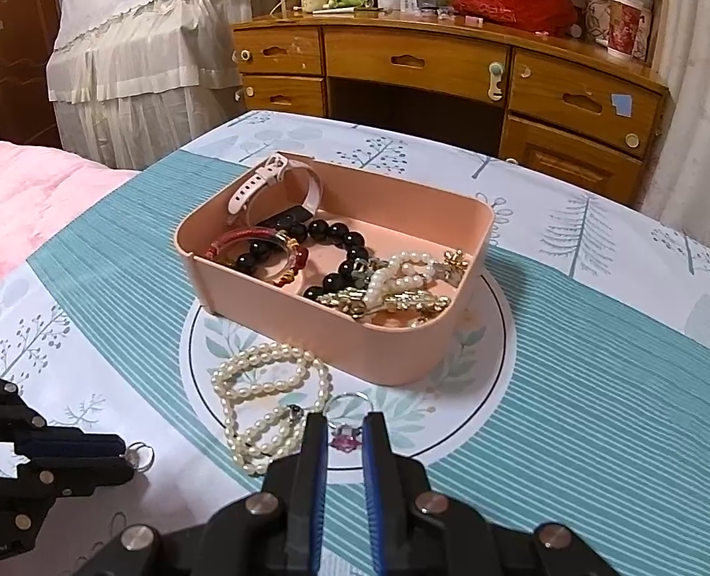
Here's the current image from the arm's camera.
How far off is the pink stone located at (x=346, y=436) from whoever took this picture? A rough figure will do.
About 19 centimetres.

in the picture how much farther away the pink bed located at (x=3, y=207) is than the point at (x=278, y=454)
A rough figure will do.
About 52 centimetres.

From where this photo was taken, how far away is the point at (x=331, y=456)? A rough figure will do.
About 18 centimetres.

what depth is the point at (x=450, y=563) at
A rough figure will do.
About 6 centimetres.

